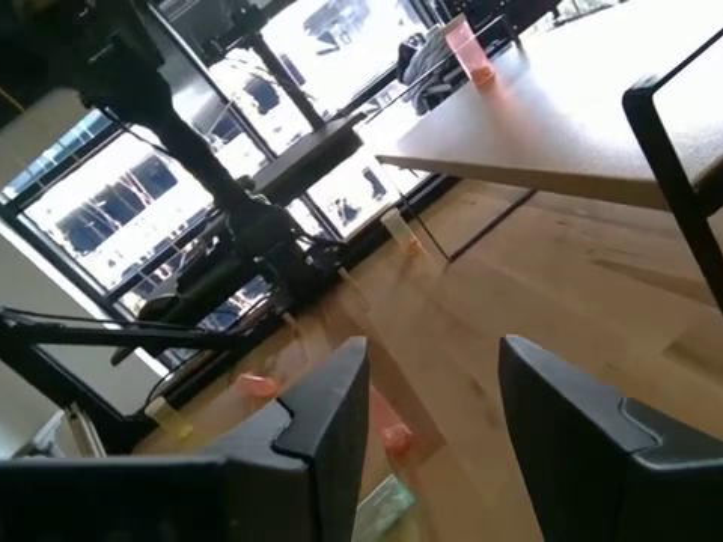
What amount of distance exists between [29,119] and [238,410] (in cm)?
343.1

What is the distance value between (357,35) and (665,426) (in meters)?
3.64

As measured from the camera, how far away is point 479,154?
0.29m

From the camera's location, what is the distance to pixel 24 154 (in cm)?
323.1

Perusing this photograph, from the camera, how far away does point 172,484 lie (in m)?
0.04

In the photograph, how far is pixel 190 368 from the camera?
81.4cm

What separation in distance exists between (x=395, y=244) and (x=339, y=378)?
645 millimetres

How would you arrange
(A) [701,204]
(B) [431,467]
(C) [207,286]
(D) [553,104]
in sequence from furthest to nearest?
1. (C) [207,286]
2. (B) [431,467]
3. (D) [553,104]
4. (A) [701,204]

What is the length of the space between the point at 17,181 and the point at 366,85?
233.5 centimetres

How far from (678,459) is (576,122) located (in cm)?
20.7

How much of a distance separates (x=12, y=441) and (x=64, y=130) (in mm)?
1998

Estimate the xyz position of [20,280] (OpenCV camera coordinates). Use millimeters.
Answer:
(-2145, 63, 3225)

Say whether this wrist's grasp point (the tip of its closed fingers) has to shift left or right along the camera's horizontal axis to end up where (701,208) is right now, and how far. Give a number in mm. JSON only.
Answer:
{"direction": "right", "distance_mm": 79}

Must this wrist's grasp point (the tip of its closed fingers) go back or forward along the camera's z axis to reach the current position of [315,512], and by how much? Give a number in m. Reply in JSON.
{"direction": "back", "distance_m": 0.048}

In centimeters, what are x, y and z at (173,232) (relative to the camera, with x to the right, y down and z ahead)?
(-132.9, -27.3, 359.1)

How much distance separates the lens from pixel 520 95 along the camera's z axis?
1.093 feet

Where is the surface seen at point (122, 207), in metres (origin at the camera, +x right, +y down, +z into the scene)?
(-1.631, -0.439, 3.476)

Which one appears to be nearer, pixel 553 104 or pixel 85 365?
pixel 553 104

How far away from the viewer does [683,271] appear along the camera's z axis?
315mm

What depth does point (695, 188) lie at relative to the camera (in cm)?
13.1

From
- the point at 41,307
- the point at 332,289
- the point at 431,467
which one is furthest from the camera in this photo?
the point at 41,307

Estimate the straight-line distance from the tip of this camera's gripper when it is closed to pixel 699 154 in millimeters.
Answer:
102

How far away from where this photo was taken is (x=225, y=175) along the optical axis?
0.66 m

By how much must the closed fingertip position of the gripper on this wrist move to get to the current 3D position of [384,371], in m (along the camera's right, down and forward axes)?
(0.004, 0.075, 0.353)

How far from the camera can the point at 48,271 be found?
10.849 feet

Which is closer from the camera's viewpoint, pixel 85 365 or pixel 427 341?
pixel 427 341

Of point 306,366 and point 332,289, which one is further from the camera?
point 332,289
